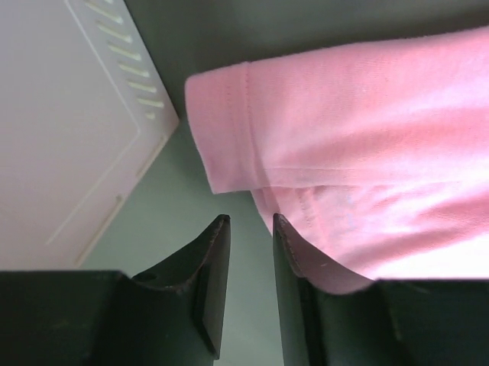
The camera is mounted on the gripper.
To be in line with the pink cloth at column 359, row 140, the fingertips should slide 38 mm right.
